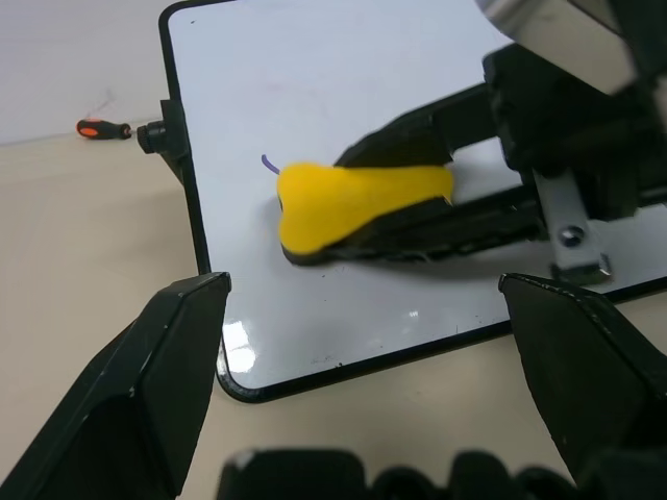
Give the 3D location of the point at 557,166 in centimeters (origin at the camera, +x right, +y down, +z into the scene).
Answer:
(6.4, -2.5, 11.7)

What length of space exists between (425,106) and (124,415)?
12.9 cm

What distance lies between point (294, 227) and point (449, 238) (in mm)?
54

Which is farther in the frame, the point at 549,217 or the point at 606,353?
the point at 549,217

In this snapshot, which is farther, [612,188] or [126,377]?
[612,188]

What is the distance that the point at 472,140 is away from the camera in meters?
0.148

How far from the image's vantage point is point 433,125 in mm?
142

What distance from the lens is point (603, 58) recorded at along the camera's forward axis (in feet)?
0.276

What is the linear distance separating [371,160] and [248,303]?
0.233 feet

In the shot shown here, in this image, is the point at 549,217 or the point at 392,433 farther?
the point at 392,433

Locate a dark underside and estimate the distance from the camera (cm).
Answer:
[302, 257], 15.3 cm

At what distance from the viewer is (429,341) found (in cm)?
15.2

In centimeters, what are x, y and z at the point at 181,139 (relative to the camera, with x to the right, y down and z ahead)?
(-6.6, -4.9, 17.8)

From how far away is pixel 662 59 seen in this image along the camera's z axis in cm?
8.1

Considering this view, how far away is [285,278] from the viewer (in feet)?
0.528

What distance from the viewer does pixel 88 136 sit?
37.6 centimetres

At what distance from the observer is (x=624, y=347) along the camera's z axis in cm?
6.5

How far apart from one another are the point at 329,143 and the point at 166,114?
74 mm
